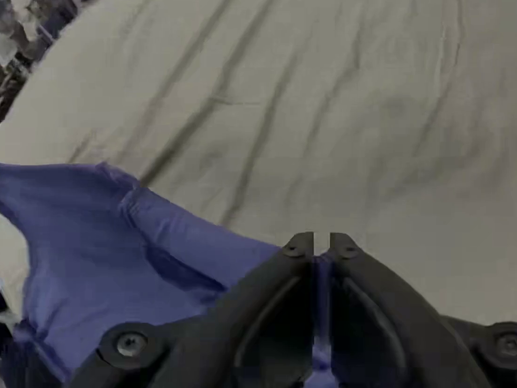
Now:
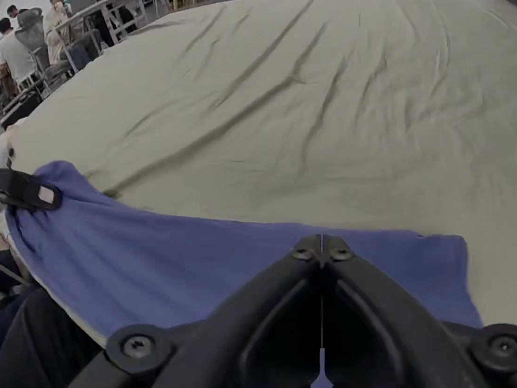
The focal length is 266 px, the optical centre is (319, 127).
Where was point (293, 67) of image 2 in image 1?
[226, 72]
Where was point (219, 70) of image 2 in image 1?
[146, 75]
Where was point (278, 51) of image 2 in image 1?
[216, 37]
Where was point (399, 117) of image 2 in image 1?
[357, 195]
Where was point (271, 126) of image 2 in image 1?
[185, 198]
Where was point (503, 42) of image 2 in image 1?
out of view
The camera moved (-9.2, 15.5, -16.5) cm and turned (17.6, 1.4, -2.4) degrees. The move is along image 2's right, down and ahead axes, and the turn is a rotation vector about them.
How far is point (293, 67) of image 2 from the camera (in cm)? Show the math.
Same point in image 1: (226, 72)
Lens distortion: too large to triangulate
Depth ~ 54.6 cm
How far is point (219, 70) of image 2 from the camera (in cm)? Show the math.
Same point in image 1: (146, 75)
Lens distortion: too large to triangulate
Depth ~ 58.7 cm
